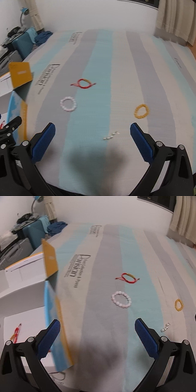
Depth reading at the spot at column 154, row 91?
Options: 0.177 meters | 0.081 meters | 0.385 meters
=> 0.385 meters
Depth reading at the spot at column 102, row 131?
Options: 0.296 meters | 0.208 meters
=> 0.296 meters
Depth reading at the spot at column 149, row 109?
Options: 0.333 meters | 0.174 meters | 0.047 meters | 0.091 meters
=> 0.333 meters
Depth reading at the mattress at column 121, row 75?
Options: 0.457 meters | 0.193 meters | 0.125 meters | 0.297 meters
=> 0.457 meters
Depth reading at the spot at column 141, row 92?
Options: 0.388 meters | 0.181 meters
=> 0.388 meters
Depth reading at the spot at column 91, row 71?
Options: 0.821 meters | 0.281 meters | 0.480 meters
=> 0.480 meters
Compute the depth of the spot at column 35, row 28 in camera coordinates.
Options: 0.706 meters | 1.226 meters
=> 0.706 meters
